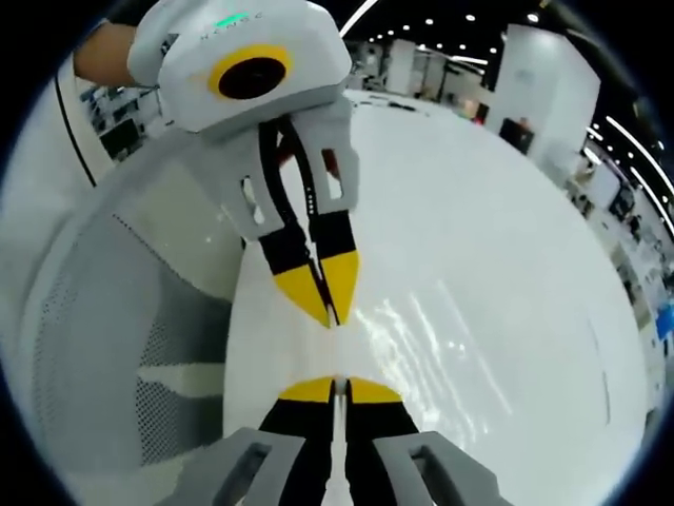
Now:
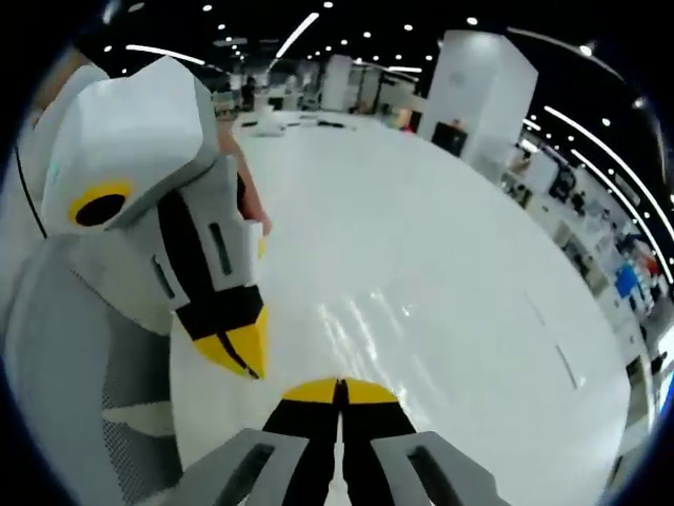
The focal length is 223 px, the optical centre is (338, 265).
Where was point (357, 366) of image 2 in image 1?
[380, 381]
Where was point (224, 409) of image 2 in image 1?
[237, 407]
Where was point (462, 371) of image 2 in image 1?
[476, 397]
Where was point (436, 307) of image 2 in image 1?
[461, 332]
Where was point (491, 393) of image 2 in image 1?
[497, 422]
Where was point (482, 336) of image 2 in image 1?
[498, 366]
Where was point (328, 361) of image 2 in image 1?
[352, 372]
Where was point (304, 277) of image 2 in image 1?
hidden
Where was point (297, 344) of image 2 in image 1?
[323, 351]
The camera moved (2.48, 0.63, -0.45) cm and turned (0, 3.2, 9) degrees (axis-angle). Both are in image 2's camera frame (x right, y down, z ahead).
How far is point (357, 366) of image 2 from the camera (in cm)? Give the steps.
Match in image 1: (380, 381)
Lens distortion: too large to triangulate
Estimated depth ≈ 17.4 cm
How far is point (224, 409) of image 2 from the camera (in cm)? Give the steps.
Match in image 1: (237, 407)
Lens distortion: too large to triangulate
Estimated depth ≈ 14.4 cm
